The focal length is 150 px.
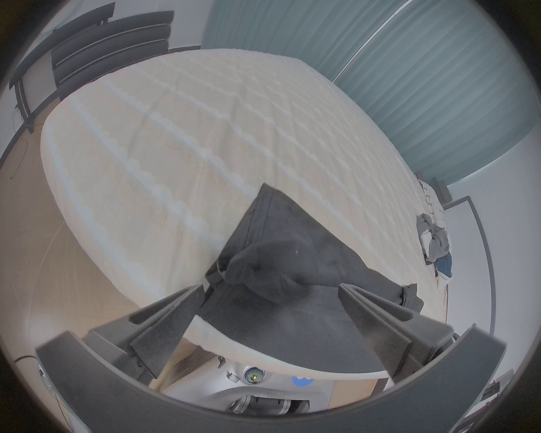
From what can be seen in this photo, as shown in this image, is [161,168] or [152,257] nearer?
[152,257]

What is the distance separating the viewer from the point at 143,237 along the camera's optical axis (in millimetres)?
114

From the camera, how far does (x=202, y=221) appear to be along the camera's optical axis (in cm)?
14.5

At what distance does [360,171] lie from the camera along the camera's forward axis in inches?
13.65

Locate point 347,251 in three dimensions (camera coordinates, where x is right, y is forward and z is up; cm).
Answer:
(12.7, 21.9, -5.7)

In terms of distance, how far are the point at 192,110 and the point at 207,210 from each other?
178 mm

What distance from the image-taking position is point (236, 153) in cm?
19.4

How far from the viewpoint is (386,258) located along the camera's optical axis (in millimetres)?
275

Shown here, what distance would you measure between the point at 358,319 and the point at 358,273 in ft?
0.607

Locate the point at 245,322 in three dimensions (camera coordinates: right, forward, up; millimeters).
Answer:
(-23, 120, -100)

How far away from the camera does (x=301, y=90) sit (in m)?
0.411

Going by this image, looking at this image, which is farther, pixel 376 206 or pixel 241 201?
pixel 376 206

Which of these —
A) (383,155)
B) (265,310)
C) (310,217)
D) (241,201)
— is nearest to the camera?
(265,310)

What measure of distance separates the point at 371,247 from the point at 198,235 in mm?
306

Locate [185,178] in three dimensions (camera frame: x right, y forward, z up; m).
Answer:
(-0.097, 0.151, 0.044)

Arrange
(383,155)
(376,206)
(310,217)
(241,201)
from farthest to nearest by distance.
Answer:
1. (383,155)
2. (376,206)
3. (310,217)
4. (241,201)

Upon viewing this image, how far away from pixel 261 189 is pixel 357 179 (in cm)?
26.7

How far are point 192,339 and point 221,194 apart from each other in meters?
0.157

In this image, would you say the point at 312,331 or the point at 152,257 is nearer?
the point at 152,257

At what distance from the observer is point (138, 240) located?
0.111m

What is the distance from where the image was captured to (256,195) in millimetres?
187

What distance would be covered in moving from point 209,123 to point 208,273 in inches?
8.28

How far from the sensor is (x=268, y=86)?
31.7cm
